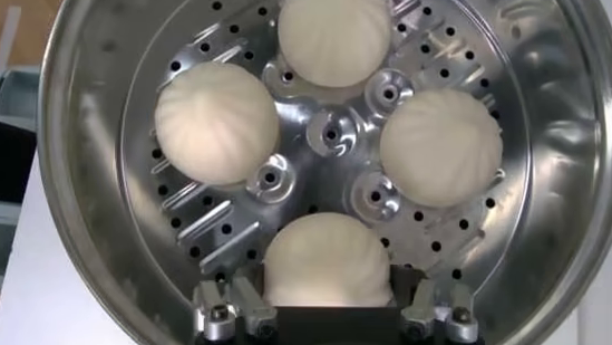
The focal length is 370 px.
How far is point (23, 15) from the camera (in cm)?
119.9
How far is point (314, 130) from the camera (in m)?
0.256
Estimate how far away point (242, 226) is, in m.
0.245
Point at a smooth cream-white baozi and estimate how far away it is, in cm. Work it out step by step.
Pixel: (215, 111)
Edge pixels: (173, 79), (259, 165)
Size in the image = √((259 - 173)² + (165 - 79)²) = 122 px
Physical size ≈ 7.2 cm
Distance from the camera = focal length · physical size / size in the image = 370 · 7.2 / 122 = 21.8 cm
